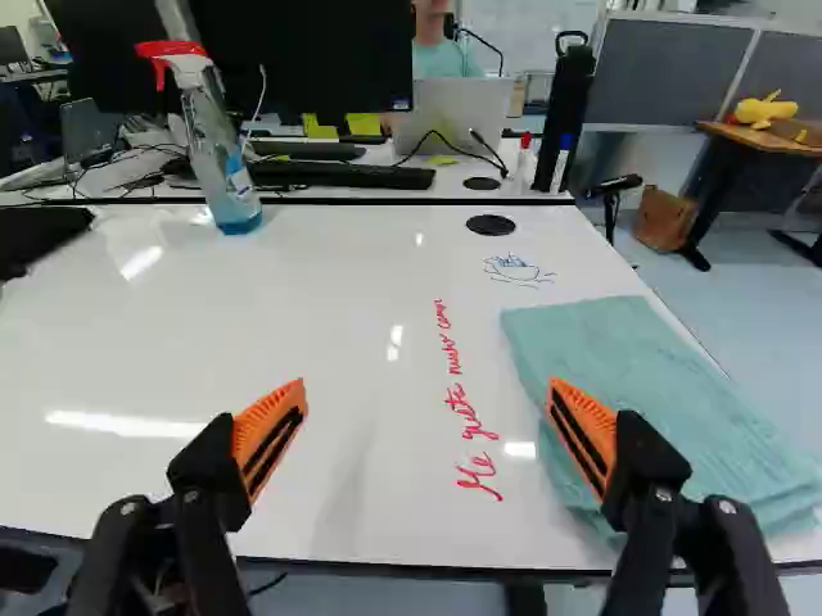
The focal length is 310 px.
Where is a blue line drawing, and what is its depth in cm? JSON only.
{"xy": [509, 268], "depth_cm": 45.3}
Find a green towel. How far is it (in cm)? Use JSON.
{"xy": [612, 347], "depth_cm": 30.9}
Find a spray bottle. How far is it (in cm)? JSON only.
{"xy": [221, 172], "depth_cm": 42.7}
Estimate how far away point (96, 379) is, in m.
0.28
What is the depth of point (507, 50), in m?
4.39
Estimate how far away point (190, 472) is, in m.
0.10
